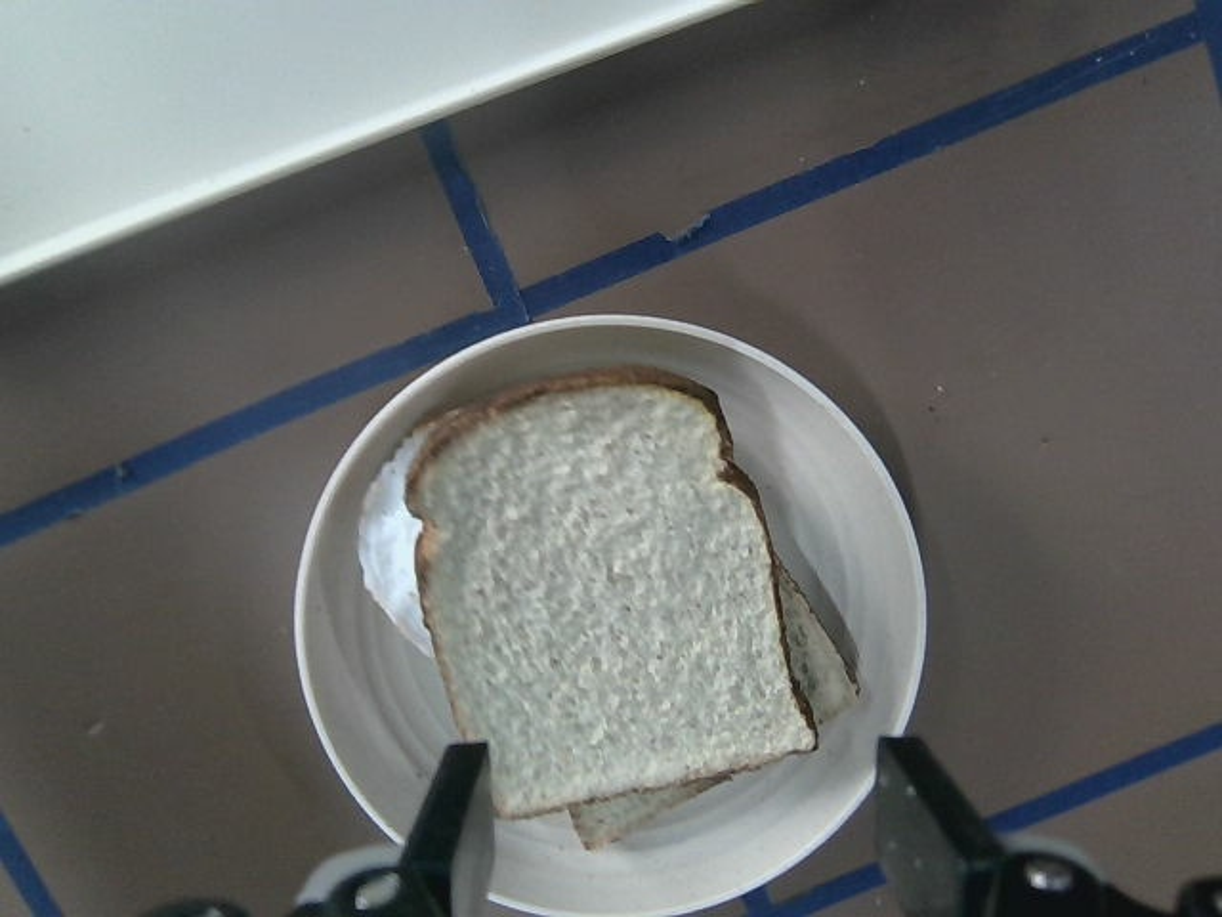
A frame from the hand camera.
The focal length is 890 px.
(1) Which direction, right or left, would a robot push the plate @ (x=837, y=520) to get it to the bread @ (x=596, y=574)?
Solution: left
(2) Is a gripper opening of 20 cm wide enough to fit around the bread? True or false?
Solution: true
